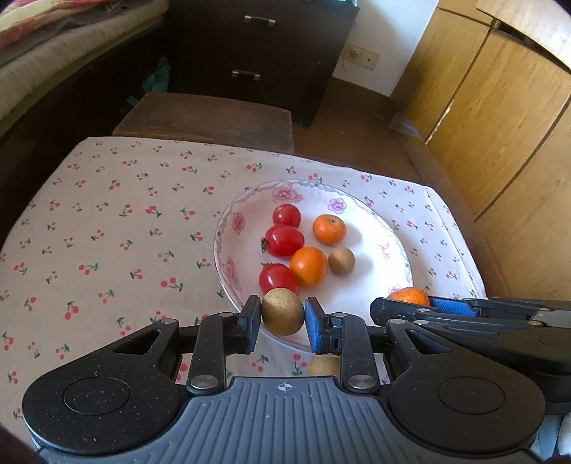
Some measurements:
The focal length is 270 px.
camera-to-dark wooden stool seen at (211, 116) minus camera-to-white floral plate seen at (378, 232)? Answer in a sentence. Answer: The additional distance from the camera to the dark wooden stool seen at (211, 116), beyond the white floral plate seen at (378, 232), is 10.6 cm.
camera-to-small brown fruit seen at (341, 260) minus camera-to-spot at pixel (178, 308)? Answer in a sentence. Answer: The additional distance from the camera to the small brown fruit seen at (341, 260), beyond the spot at pixel (178, 308), is 4.2 cm.
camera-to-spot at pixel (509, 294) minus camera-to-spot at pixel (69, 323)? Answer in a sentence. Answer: The additional distance from the camera to the spot at pixel (509, 294), beyond the spot at pixel (69, 323), is 37.3 cm.
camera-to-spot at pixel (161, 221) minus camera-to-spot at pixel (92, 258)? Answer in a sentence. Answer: The additional distance from the camera to the spot at pixel (161, 221), beyond the spot at pixel (92, 258), is 4.9 cm.
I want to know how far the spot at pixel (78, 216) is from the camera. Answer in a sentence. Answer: From where the picture was taken, the spot at pixel (78, 216) is about 21.3 cm away.
